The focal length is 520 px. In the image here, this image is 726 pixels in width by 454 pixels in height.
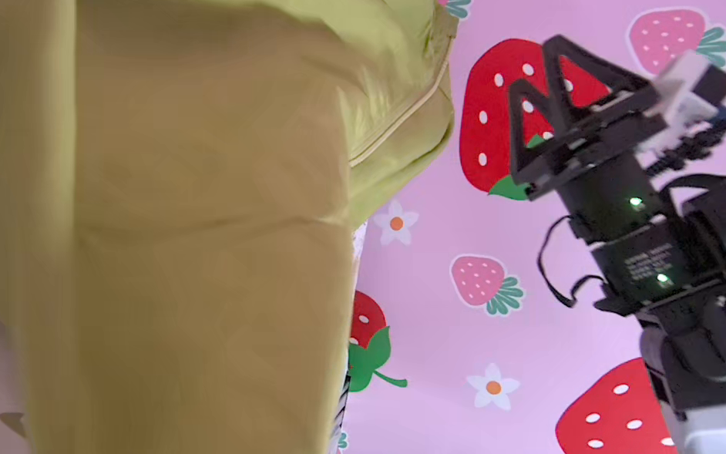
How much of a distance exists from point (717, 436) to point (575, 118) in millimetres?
227

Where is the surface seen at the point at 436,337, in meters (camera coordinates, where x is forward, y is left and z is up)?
(0.787, -0.096, -0.152)

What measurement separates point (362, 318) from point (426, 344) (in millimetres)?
96

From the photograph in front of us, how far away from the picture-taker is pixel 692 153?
46.9 cm

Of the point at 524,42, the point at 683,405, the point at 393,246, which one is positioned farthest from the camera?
the point at 393,246

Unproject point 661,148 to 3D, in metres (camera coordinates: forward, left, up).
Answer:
(0.455, -0.199, 0.047)

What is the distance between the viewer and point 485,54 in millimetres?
755

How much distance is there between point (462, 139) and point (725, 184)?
342 millimetres

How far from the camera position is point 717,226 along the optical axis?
439mm

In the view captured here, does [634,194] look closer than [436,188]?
Yes

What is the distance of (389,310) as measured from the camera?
80.0 centimetres

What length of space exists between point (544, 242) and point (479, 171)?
11.5cm

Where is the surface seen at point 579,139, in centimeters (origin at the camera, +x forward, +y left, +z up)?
(44.4, -14.4, 5.4)

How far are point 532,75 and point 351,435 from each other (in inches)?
20.77

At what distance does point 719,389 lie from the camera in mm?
428

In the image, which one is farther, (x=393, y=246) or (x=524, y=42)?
(x=393, y=246)

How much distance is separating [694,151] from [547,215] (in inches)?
10.95

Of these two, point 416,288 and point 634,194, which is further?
point 416,288

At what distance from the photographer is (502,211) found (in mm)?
758

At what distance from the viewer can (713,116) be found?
46.6 cm

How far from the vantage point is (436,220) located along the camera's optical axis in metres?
0.779

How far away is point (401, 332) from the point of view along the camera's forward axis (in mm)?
798

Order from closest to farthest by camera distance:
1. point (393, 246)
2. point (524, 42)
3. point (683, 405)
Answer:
point (683, 405)
point (524, 42)
point (393, 246)
